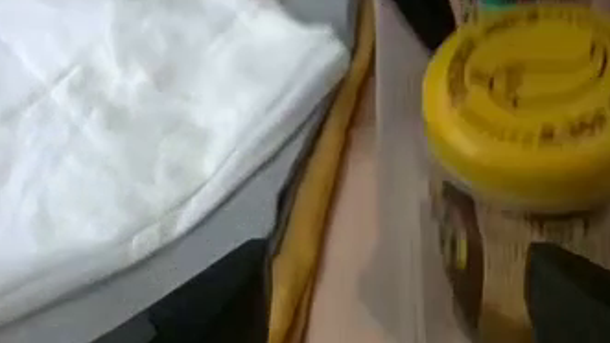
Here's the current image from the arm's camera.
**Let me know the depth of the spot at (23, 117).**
31.0cm

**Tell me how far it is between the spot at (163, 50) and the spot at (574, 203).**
24.8cm

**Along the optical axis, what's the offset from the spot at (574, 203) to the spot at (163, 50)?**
20.1cm

